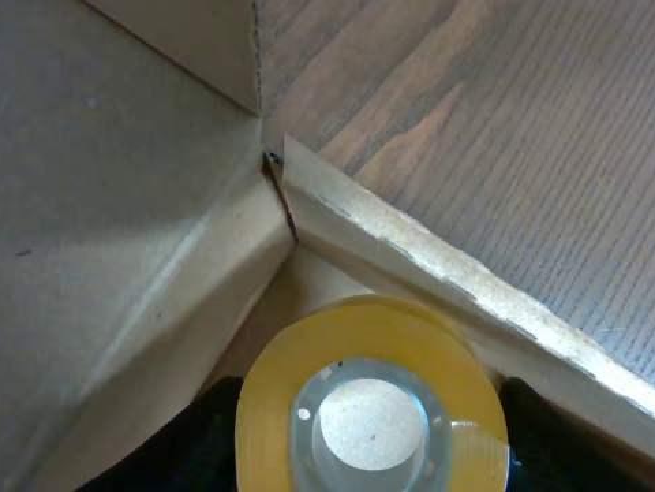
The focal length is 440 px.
[request] How much extra distance from the camera does the surface at column 577, row 120 have compared with the surface at column 208, row 436?
A) 187 mm
B) 89 mm
[reply] B) 89 mm
[request] How far from the surface at column 577, row 120 is the surface at column 573, row 223?
A) 22 mm
B) 41 mm
[reply] B) 41 mm
[request] Can you tell me which is farther away, the surface at column 573, row 223 or the surface at column 646, row 427?
A) the surface at column 573, row 223
B) the surface at column 646, row 427
[reply] A) the surface at column 573, row 223
[request] I'd like the distance from the camera to the surface at column 460, row 202.
A) 162 mm
B) 113 mm
[reply] A) 162 mm
[request] How far are the surface at column 646, row 427 and the surface at column 460, row 202 from each other?
A) 50 mm
B) 104 mm
[reply] B) 104 mm
[request] What's the distance to the surface at column 214, row 372 from the camera position?
A) 326 mm
B) 480 mm
C) 151 mm
D) 222 mm
[reply] C) 151 mm
